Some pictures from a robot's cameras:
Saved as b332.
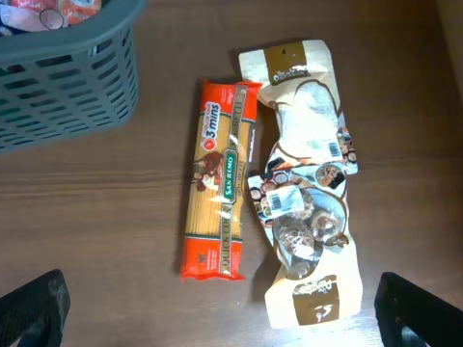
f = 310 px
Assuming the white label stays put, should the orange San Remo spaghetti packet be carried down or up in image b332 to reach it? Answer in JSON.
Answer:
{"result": "down"}
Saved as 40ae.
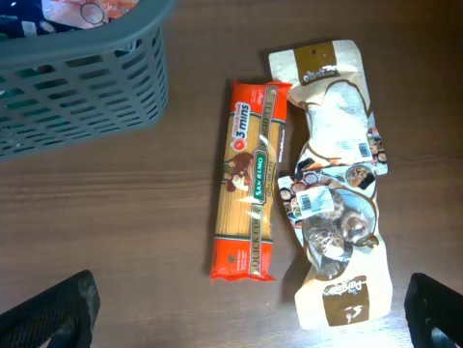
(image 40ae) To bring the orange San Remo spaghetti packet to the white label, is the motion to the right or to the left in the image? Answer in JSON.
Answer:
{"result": "right"}
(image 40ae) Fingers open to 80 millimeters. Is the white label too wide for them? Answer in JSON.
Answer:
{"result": false}
